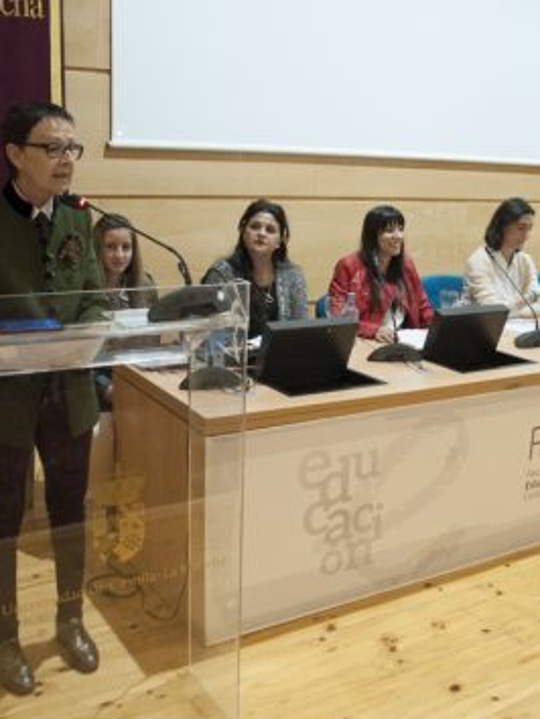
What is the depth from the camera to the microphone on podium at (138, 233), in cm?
184.3
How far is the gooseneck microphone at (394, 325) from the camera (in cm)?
267.6
